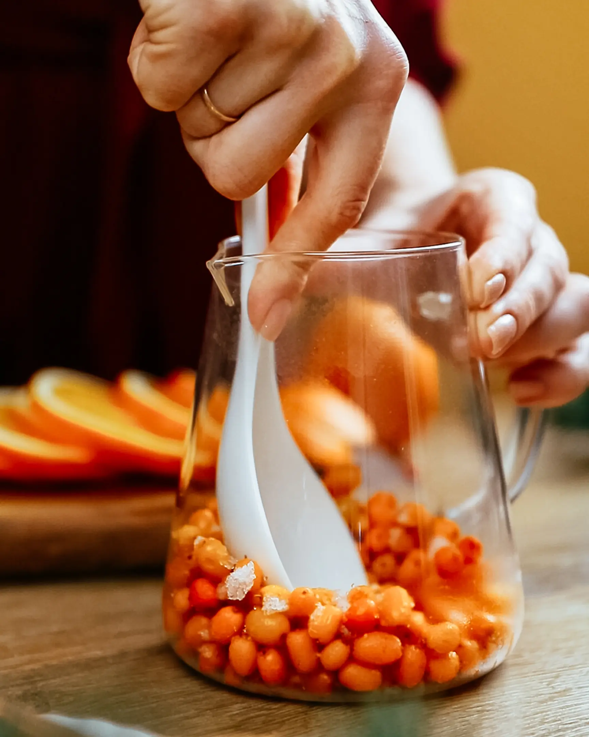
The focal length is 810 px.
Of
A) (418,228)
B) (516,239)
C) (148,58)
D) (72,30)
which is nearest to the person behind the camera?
(148,58)

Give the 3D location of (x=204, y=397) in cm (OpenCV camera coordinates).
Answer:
(-4, 1, 34)

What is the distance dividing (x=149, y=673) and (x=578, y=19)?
110cm

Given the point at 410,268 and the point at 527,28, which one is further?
the point at 527,28

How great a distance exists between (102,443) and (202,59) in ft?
0.95

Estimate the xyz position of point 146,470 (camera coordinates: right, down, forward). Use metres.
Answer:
(-0.09, 0.06, 0.50)

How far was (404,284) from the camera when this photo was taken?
302mm

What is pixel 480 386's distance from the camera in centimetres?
34

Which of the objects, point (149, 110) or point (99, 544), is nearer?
point (99, 544)

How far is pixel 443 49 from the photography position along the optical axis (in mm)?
792

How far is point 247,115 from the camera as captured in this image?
0.86 ft

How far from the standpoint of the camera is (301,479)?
297 millimetres

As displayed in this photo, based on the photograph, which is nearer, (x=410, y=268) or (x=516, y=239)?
(x=410, y=268)

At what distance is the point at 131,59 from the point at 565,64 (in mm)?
1032

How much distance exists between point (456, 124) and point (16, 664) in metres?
1.10

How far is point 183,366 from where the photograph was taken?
86cm

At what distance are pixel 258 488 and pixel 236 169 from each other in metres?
0.12

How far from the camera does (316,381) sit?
30cm

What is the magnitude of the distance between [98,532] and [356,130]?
261mm

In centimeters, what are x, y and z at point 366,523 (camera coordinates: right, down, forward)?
(3, 6, 30)

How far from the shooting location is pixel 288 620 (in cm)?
28

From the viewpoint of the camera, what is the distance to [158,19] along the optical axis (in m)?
0.24

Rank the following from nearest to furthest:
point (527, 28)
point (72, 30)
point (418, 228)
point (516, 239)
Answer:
point (516, 239)
point (418, 228)
point (72, 30)
point (527, 28)
